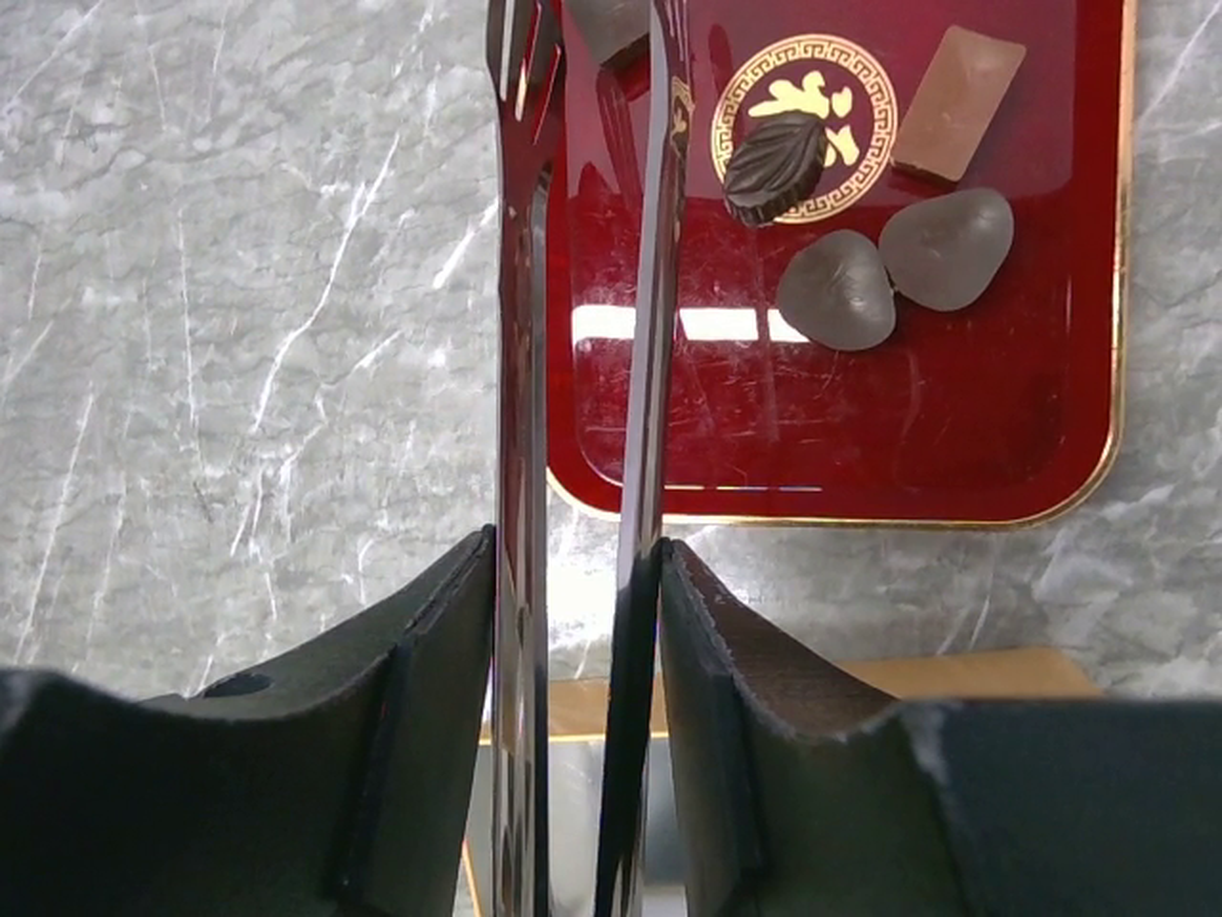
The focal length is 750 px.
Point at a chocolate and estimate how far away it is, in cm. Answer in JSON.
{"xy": [974, 67], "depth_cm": 19.6}
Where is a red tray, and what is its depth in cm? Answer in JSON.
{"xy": [982, 419], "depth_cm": 22.0}
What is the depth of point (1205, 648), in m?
0.210
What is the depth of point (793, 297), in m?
0.214
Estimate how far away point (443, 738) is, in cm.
10.2
